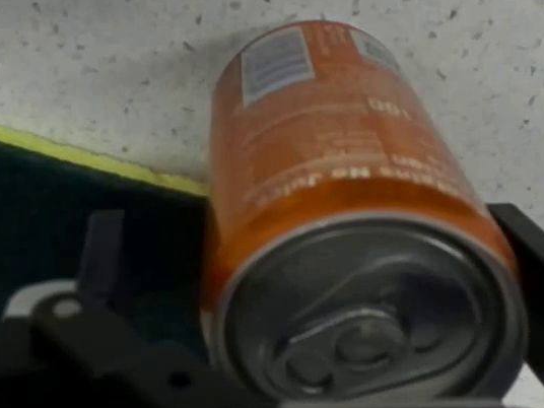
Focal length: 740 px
Depth to the point at (418, 154), please. Give it in cm. A rough figure will do. Answer: 14cm
How far is it from the point at (452, 114) over to the point at (46, 150), in cm? A rough figure will do. Answer: 12cm
From where this photo was taken, how far away is the point at (452, 114), in cm? A rough figure will do. Answer: 23cm
Do you think the point at (321, 359) or the point at (46, 150) is closer to the camera? Answer: The point at (321, 359)
Estimate depth: the point at (196, 136). Give it in cm. A rough figure will do. Answer: 23cm
Can you measure the point at (95, 102) to the point at (196, 136), in cm? A rough figure will do. Answer: 3cm
Depth of the point at (95, 102) from the viewer, in cm? A rough figure will do. Answer: 22cm
What's the z-distance of the point at (396, 92) from the camera, in cm? A rough figure will do. Answer: 17cm
